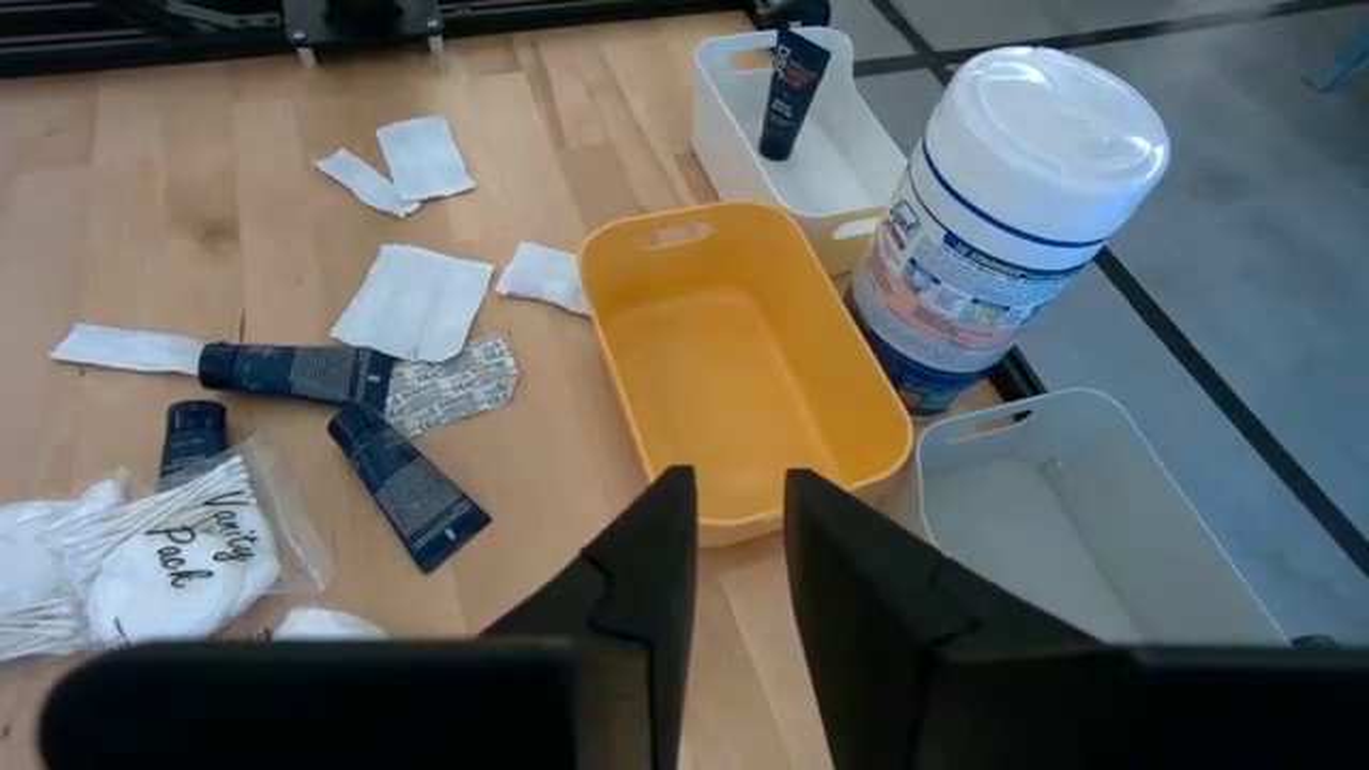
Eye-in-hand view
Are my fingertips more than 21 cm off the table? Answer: yes
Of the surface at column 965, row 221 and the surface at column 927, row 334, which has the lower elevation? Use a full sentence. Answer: The one that's lower is the surface at column 927, row 334.
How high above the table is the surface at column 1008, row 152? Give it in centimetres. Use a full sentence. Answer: The surface at column 1008, row 152 is 21 cm above the table.
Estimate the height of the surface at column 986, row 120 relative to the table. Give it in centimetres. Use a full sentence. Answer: The surface at column 986, row 120 is 21 cm above the table.
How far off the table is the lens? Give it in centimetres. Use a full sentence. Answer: The lens's height over the table is 39 cm.
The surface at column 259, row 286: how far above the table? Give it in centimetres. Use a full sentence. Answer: Measured up from the table, the surface at column 259, row 286 is at 0 cm.
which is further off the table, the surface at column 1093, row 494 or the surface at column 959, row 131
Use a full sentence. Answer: Of the surface at column 1093, row 494 and the surface at column 959, row 131, the surface at column 959, row 131 is higher.
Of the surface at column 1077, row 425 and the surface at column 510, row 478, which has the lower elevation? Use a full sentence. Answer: The one that's lower is the surface at column 510, row 478.
